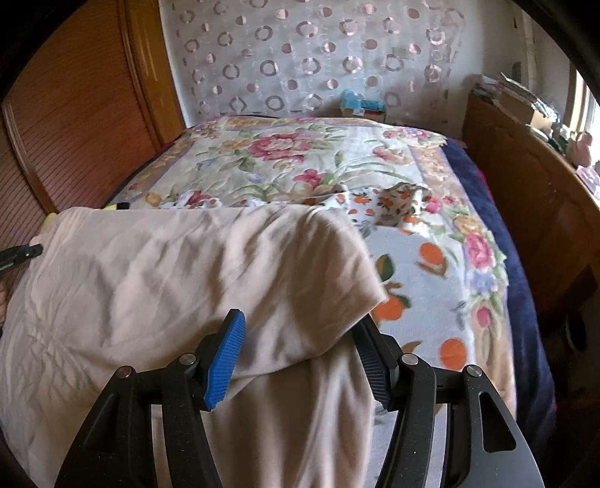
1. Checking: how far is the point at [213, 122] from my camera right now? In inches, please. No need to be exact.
44 in
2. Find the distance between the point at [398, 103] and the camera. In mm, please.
1336 mm
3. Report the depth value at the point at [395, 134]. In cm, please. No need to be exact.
93 cm
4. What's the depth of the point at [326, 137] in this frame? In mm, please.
940 mm
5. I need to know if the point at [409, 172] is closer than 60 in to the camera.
yep
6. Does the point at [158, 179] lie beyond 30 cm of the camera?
yep
